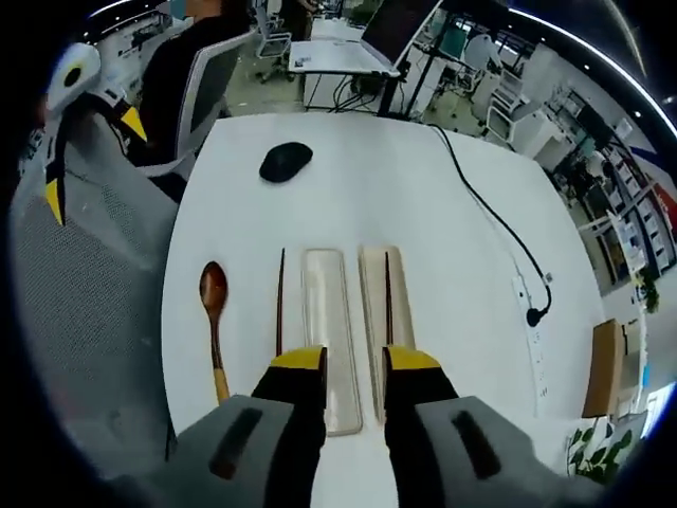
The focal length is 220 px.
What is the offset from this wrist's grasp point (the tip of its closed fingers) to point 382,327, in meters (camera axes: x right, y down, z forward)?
(0.027, 0.044, 0.130)

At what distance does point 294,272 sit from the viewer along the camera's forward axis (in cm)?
27.7

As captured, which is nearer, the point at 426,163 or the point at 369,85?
the point at 426,163

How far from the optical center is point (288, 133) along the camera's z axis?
40.7 centimetres

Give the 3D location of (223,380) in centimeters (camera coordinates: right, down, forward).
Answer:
(-14.6, 15.4, 19.0)

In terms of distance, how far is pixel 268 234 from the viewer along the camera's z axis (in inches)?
11.59

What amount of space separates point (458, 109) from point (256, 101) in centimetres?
265.5

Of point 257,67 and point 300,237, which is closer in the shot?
point 300,237

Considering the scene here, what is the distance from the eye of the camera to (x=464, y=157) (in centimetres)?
50.0

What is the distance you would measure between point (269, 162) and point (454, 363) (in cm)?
41.0

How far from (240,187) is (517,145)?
3705mm

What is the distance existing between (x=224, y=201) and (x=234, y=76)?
10.357ft

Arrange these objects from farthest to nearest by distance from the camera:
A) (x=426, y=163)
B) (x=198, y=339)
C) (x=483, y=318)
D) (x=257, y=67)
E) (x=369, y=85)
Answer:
(x=257, y=67) > (x=369, y=85) > (x=426, y=163) > (x=483, y=318) > (x=198, y=339)

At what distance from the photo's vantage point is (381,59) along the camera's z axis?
17.21 inches

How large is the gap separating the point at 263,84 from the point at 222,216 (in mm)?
2669

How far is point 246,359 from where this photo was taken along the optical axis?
0.702ft

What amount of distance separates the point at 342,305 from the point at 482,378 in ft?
0.799

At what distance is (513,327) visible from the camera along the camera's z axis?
296 mm

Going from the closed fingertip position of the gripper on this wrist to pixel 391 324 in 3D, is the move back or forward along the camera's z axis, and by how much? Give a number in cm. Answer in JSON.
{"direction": "forward", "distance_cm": 13.3}

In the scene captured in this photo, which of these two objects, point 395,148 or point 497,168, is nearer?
point 395,148

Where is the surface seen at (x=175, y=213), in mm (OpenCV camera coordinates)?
(-293, -54, 283)

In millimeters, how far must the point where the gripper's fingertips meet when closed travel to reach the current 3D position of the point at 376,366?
137

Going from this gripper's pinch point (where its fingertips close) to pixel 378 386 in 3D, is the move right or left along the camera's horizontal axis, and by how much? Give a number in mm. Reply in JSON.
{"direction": "right", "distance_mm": 20}

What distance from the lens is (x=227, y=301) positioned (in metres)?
0.241

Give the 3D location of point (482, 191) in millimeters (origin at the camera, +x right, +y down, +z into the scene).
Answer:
(308, -128, 447)

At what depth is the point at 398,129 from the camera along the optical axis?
48.9 centimetres

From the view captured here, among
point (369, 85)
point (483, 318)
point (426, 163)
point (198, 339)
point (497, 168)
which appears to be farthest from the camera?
point (369, 85)
